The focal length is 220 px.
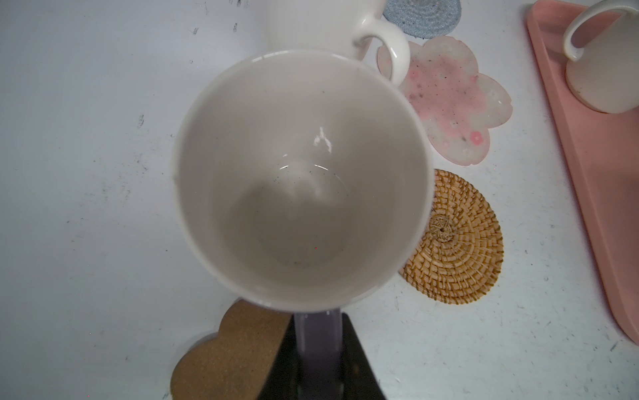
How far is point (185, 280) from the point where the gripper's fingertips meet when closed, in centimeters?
11.8

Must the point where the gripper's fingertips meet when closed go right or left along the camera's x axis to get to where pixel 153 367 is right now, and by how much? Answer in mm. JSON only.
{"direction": "left", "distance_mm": 107}

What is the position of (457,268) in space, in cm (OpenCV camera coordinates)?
(11.3, 5.6, 18.2)

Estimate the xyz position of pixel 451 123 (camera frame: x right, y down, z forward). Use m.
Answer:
(0.137, -0.068, 0.230)

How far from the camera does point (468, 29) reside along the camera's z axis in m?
0.28

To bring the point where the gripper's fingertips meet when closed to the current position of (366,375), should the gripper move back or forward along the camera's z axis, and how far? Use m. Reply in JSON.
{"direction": "back", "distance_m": 0.037}

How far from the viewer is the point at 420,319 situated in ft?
0.57

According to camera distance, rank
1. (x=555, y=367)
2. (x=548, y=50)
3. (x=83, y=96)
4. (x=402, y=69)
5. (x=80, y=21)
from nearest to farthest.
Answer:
(x=402, y=69)
(x=555, y=367)
(x=83, y=96)
(x=80, y=21)
(x=548, y=50)

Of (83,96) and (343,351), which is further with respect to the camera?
(83,96)

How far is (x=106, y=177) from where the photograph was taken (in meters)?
0.18

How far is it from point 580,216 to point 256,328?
0.31m

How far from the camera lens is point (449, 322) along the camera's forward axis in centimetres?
17.5

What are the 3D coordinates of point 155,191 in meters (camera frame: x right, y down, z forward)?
(-0.130, -0.002, 0.179)

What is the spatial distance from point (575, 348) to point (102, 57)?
47.3 cm

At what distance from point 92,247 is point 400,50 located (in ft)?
0.78

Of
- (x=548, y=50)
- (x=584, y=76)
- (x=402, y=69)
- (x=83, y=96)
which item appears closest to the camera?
(x=402, y=69)

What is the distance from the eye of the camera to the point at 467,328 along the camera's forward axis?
0.576 feet

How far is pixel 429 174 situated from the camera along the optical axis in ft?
0.24

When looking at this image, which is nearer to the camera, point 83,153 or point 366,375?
point 366,375

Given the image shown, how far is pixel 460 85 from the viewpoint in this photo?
0.810 ft

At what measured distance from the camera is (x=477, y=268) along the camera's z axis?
0.18 m

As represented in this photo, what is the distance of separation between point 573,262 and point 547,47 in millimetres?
251

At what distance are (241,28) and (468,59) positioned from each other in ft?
0.84

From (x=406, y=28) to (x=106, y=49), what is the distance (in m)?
0.31

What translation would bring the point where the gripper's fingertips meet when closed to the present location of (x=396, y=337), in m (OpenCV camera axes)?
(0.059, 0.049, 0.074)

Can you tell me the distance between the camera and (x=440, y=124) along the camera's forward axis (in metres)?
0.23
